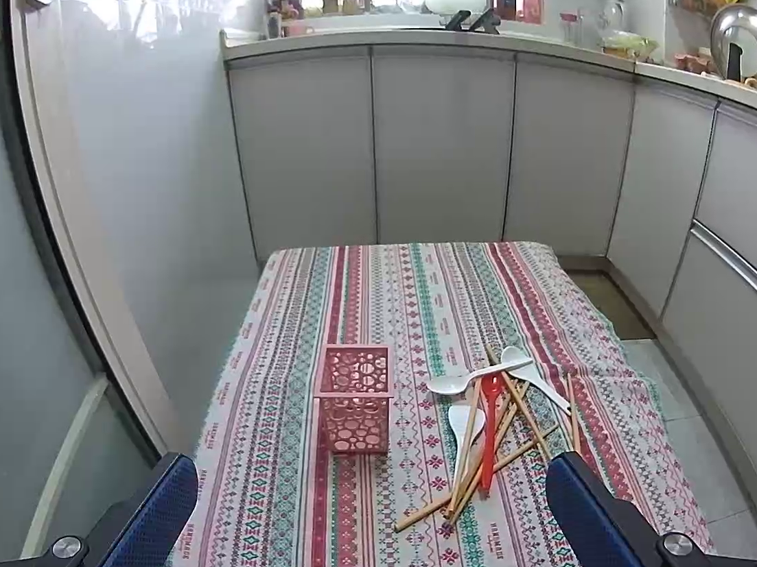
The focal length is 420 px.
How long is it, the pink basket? approx. 123 mm
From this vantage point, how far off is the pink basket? approx. 410 mm
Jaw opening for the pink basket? approx. 73 mm
